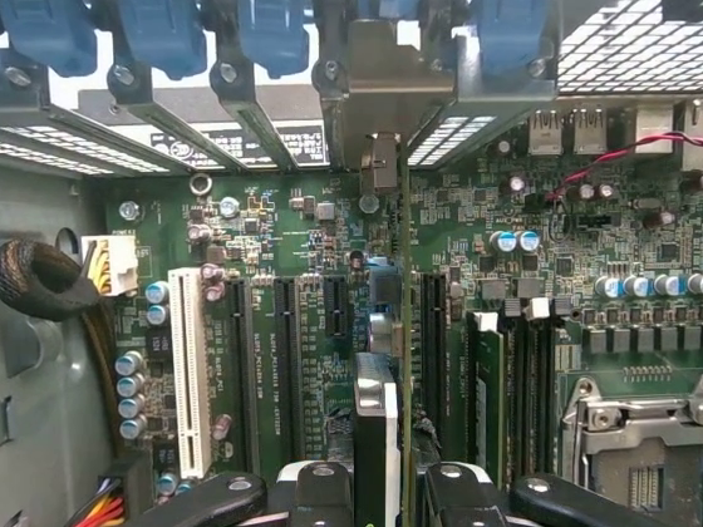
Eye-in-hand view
Query: Depth to the green motherboard at (280, 287), please. Reply in plain English.
Result: The camera is 20.6 cm from the green motherboard at (280, 287).
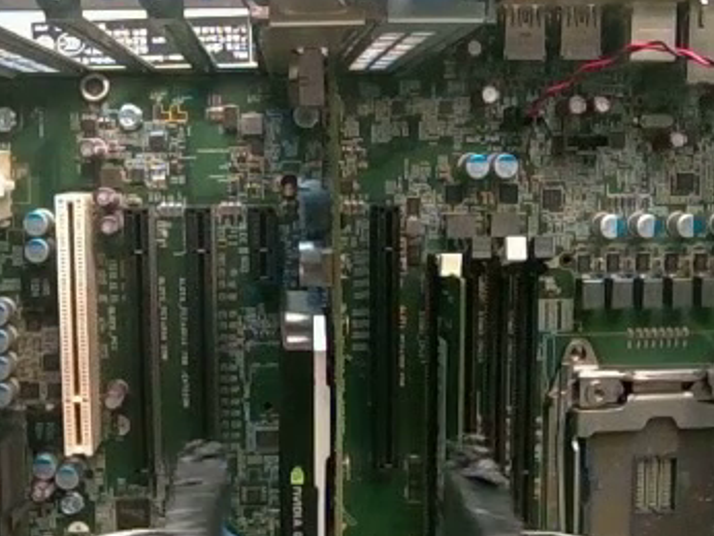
Query: Depth to the motherboard at (671, 198), please. Reply in plain English.
Result: The camera is 28.4 cm from the motherboard at (671, 198).
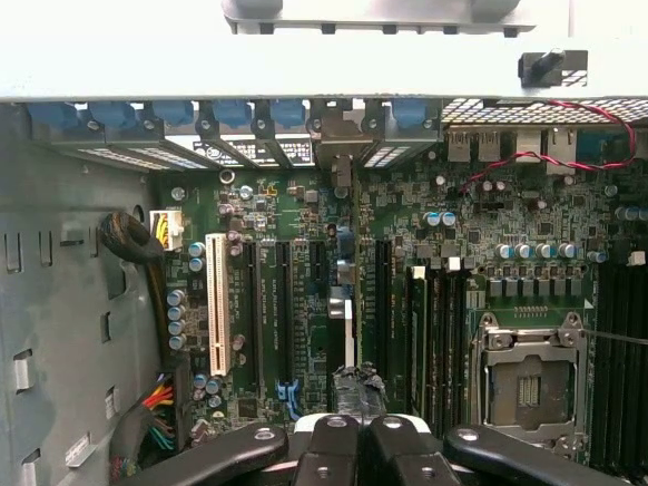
Query: Depth to the green motherboard at (536, 221), please. Reply in plain English.
Result: The camera is 27.2 cm from the green motherboard at (536, 221).
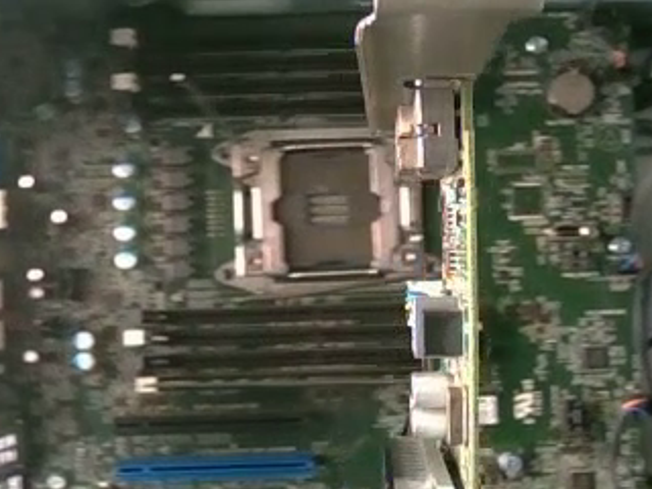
Query: Depth to the spot at pixel (565, 139), please. Reply in plain English.
Result: The camera is 37.1 cm from the spot at pixel (565, 139).
